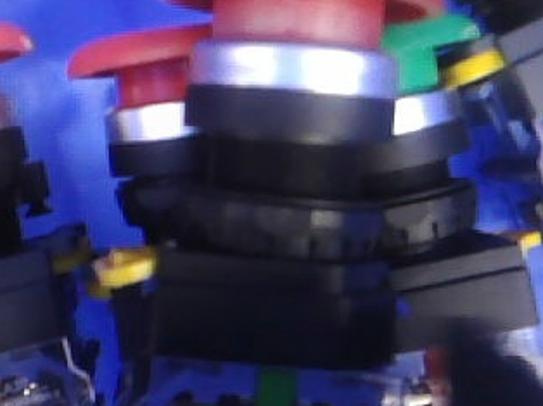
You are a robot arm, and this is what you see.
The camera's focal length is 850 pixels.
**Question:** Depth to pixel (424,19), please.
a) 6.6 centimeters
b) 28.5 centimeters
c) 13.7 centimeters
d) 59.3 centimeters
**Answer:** c

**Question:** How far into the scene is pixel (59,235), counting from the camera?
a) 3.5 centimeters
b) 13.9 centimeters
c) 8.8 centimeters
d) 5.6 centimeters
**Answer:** b

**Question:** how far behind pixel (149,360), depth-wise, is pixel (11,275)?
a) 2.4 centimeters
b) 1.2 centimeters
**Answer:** a

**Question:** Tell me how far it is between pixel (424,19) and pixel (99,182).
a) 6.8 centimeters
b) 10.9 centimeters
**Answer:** a

